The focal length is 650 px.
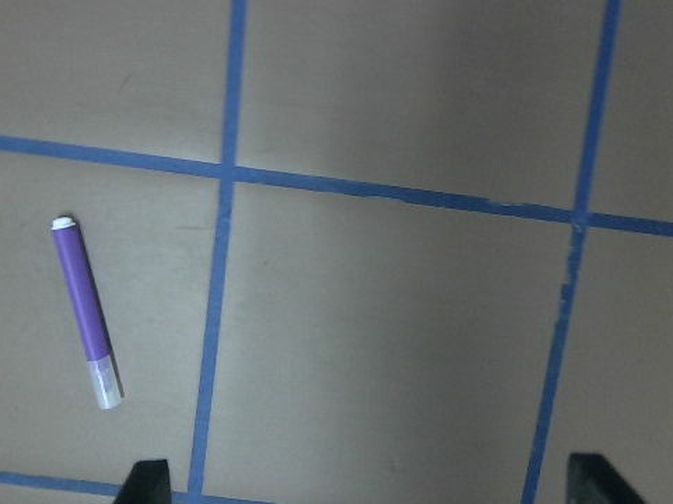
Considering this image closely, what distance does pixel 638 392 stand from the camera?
0.472 metres

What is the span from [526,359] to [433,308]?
0.077 meters

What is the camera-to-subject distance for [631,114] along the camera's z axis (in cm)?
43.5

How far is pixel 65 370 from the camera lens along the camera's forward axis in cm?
44.6

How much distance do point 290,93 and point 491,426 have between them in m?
0.273

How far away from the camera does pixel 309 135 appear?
0.425 m

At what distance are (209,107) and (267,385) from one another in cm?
19.5

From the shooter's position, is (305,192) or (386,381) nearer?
(305,192)

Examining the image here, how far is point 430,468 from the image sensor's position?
1.555ft

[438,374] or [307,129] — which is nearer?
[307,129]

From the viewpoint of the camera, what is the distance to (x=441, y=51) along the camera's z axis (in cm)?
42.0

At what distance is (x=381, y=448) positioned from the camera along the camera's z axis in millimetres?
469

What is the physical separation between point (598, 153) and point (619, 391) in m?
0.170

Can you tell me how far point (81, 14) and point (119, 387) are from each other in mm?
249

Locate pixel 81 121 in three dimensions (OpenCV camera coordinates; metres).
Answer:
(-0.166, -0.085, 0.416)

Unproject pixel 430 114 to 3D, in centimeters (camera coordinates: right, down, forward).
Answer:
(6.2, -9.1, 42.7)

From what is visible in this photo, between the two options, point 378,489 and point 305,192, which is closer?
point 305,192

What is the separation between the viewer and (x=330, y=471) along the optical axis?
47.0 centimetres

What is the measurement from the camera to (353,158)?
430 mm

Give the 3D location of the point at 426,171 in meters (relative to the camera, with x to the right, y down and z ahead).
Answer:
(0.060, -0.054, 0.434)

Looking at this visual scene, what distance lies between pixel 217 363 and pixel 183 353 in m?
0.024
